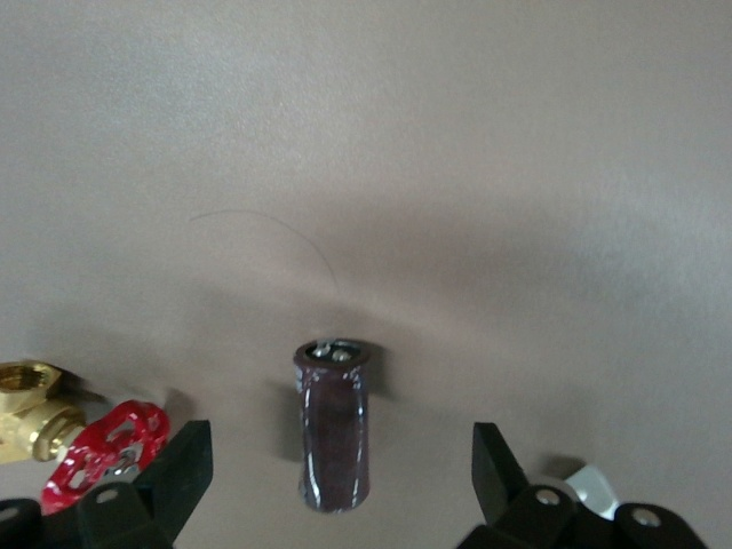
<question>From the camera's view, to reach the red handwheel, which way must the dark maroon capacitor travel horizontally? Answer in JSON.</question>
<answer>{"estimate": "left"}</answer>
<question>So the gripper opens to 4 centimeters. Is the dark maroon capacitor narrow enough for it? Answer in JSON.</question>
<answer>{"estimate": true}</answer>
